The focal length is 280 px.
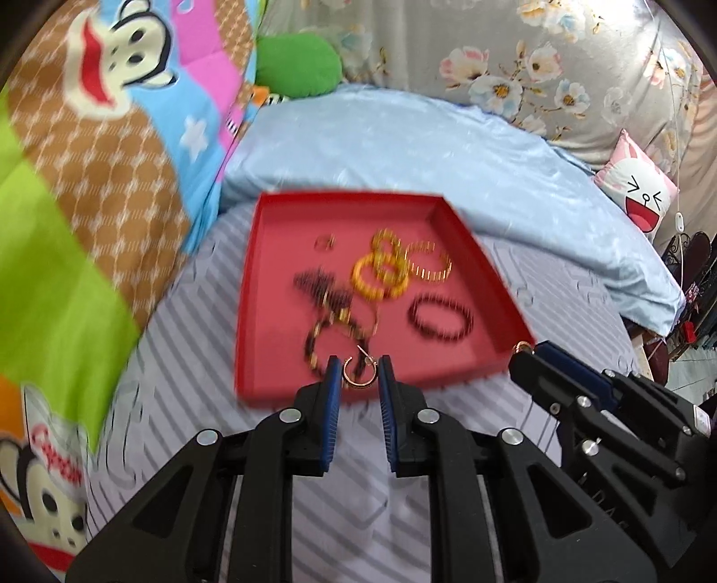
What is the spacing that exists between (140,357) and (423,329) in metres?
0.28

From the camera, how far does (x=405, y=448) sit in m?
0.07

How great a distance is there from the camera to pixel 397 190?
0.36 meters

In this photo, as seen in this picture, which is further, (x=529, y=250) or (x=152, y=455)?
(x=529, y=250)

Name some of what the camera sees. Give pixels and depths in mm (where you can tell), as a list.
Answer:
- red tray (483, 269): 275 mm
- gold hoop earring (358, 375)

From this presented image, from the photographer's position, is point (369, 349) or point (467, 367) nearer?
point (467, 367)

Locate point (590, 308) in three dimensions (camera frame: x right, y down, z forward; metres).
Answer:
(0.360, 0.026, 0.314)

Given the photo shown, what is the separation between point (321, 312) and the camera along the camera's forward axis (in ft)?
0.86

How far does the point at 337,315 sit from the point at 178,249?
0.21 m

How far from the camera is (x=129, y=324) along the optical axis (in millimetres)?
198

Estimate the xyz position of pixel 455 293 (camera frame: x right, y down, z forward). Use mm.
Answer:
(109, 1, 297)

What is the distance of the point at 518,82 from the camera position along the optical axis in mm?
697

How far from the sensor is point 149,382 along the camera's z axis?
18.5 cm

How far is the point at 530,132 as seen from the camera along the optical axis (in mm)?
868

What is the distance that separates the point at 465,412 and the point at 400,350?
3.21 inches

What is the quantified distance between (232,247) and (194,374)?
0.537 feet

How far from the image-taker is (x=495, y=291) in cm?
25.7

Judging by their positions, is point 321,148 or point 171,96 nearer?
point 171,96
